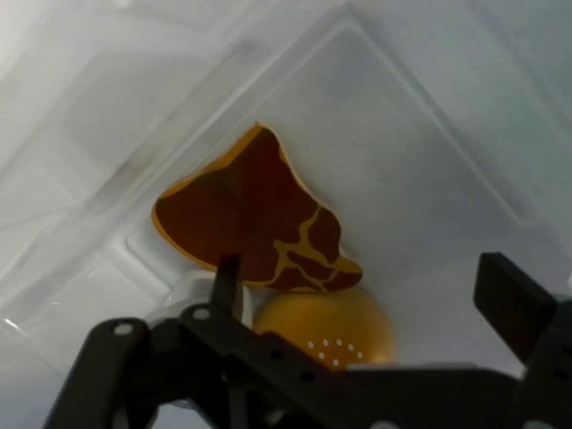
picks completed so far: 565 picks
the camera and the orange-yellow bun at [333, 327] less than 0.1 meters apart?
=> No
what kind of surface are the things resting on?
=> they're in what looks like a clear or whitish plastic tray or container.
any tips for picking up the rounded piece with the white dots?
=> grip it gently around its sides, since the domed top could slip out of the jaws.
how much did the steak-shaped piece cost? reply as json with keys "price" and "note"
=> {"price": null, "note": "can't tell the price from a photo"}
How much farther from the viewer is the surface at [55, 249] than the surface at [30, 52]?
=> 0.033 meters
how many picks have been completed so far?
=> 565 picks
